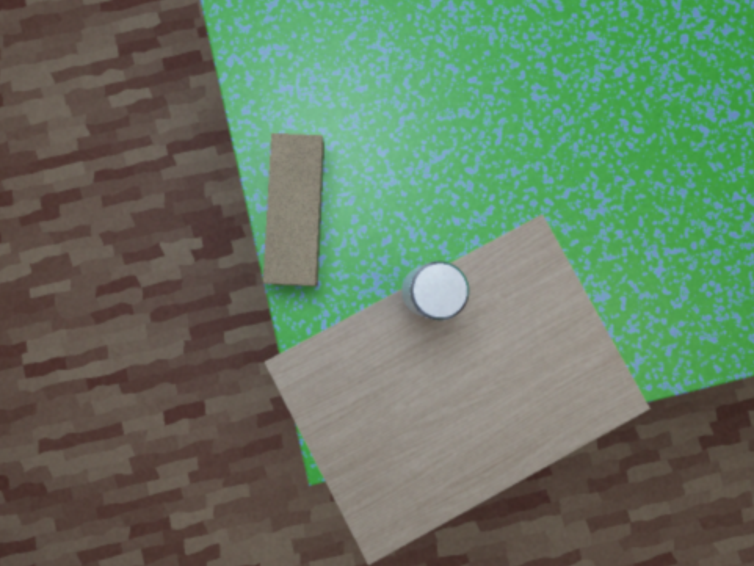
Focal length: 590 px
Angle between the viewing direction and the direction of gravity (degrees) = 3
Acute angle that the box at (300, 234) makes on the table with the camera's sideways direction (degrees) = 88
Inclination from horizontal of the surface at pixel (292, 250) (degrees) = 0
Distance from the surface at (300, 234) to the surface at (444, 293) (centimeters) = 19.3
